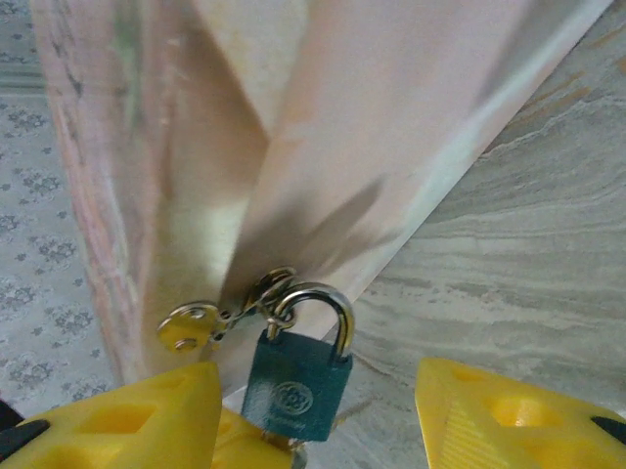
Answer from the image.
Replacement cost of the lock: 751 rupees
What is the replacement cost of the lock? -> The replacement cost of the lock is 751 rupees.
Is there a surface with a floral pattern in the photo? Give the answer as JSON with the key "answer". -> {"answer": "yes"}
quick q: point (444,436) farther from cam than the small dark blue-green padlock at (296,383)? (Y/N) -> N.
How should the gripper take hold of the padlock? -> Grip its body firmly by the sides.
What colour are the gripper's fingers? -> The gripper's fingers are yellow.
